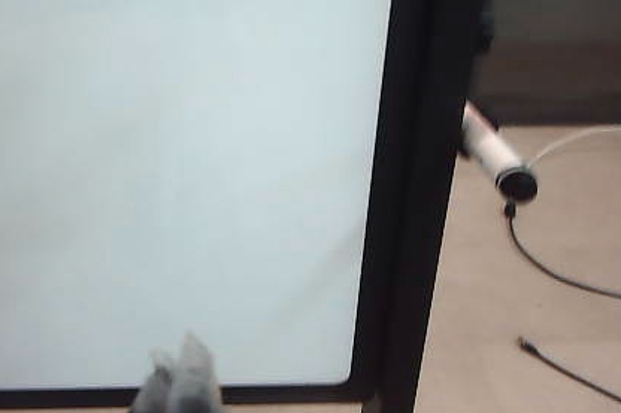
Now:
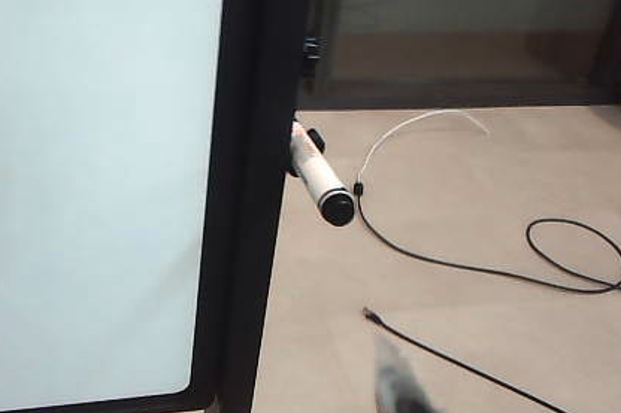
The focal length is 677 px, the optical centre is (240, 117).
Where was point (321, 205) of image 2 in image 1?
[500, 182]
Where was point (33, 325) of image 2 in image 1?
[200, 301]
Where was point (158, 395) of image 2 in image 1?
[316, 385]
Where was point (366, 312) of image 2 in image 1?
[521, 342]
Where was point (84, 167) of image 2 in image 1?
[252, 143]
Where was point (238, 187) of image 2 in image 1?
[405, 166]
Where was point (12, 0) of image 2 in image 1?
out of view
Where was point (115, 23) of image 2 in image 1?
out of view
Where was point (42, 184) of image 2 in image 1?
[213, 159]
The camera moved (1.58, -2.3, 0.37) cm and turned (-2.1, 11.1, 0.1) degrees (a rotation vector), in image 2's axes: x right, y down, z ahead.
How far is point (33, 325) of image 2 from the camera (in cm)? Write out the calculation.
In image 1: (200, 301)
Lens distortion: small
With the camera's turn undone = (200, 301) rotated by (2.1, -11.1, -0.1) degrees = (66, 280)
Shift in y = 280 - 325 = -45 px
Pixels from centre = 280 - 117 = 163 px
Depth = (focal length · move down - pixels from centre · move ahead) / shift = (677 · (-2.3) - 163 · 0.37) / (-45) = (-1557.1 - 60.31) / (-45) = -1617.41 / (-45) = 35.9 cm
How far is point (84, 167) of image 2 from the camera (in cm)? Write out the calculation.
In image 1: (252, 143)
Lens distortion: small
With the camera's turn undone = (252, 143) rotated by (2.1, -11.1, -0.1) degrees = (120, 118)
Shift in y = 118 - 167 = -49 px
Pixels from centre = 118 - 117 = 1 px
Depth = (focal length · move down - pixels from centre · move ahead) / shift = (677 · (-2.3) - 1 · 0.37) / (-49) = (-1557.1 - 0.37) / (-49) = -1557.47 / (-49) = 31.8 cm
